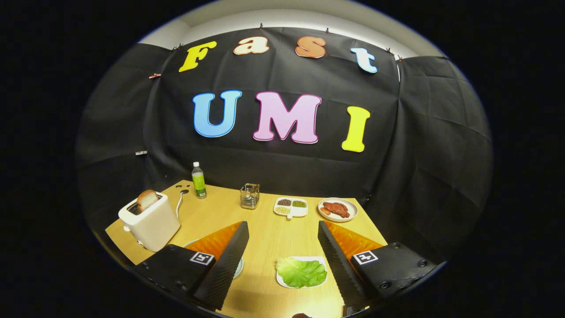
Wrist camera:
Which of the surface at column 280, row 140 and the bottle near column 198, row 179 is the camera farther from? The surface at column 280, row 140
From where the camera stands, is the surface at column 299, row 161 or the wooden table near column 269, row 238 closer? The wooden table near column 269, row 238
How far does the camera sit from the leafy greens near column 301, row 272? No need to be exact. Approximately 12 in
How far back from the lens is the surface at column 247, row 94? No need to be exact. Approximately 28 in
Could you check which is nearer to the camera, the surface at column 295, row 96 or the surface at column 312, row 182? The surface at column 295, row 96
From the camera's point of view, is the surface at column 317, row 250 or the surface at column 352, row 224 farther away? The surface at column 352, row 224
